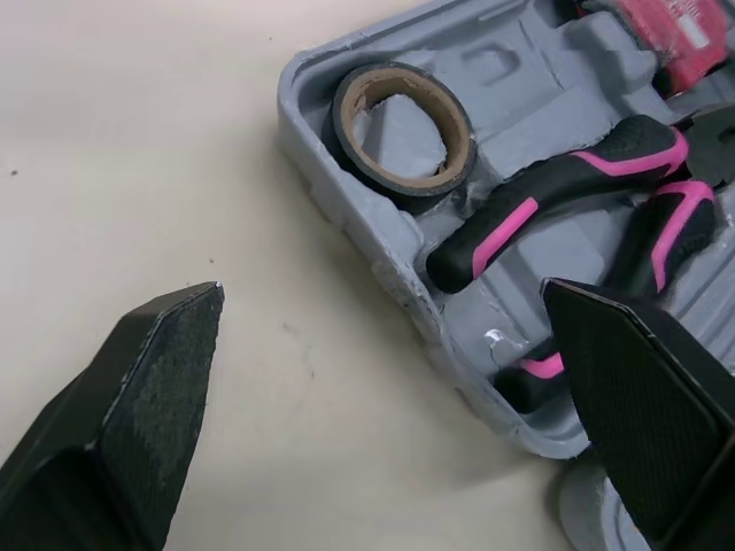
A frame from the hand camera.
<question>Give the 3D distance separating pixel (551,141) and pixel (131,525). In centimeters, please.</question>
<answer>Somewhere around 15.1 cm.</answer>
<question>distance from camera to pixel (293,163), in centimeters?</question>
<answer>The camera is 13.0 cm from pixel (293,163).</answer>
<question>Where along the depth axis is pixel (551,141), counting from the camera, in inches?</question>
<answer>Somewhere near 5.9 in.</answer>
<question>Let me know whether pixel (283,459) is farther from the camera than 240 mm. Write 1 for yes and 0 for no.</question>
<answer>0</answer>
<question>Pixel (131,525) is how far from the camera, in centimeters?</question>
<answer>Maybe 6.0 cm.</answer>
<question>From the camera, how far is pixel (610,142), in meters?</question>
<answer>It's roughly 0.145 m from the lens.</answer>
